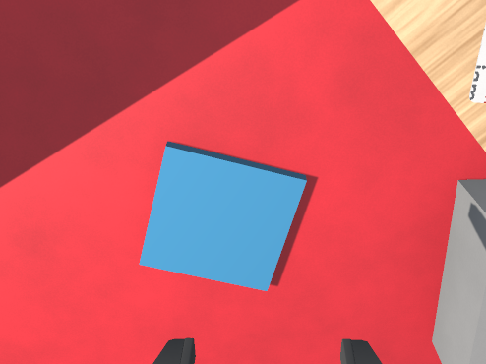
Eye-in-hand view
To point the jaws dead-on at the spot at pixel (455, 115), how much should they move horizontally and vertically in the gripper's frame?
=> Right 89 millimetres and up 7 millimetres
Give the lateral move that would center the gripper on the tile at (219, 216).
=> Left 24 millimetres
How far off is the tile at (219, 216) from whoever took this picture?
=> 253 millimetres
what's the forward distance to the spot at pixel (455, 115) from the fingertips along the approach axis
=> 132 millimetres
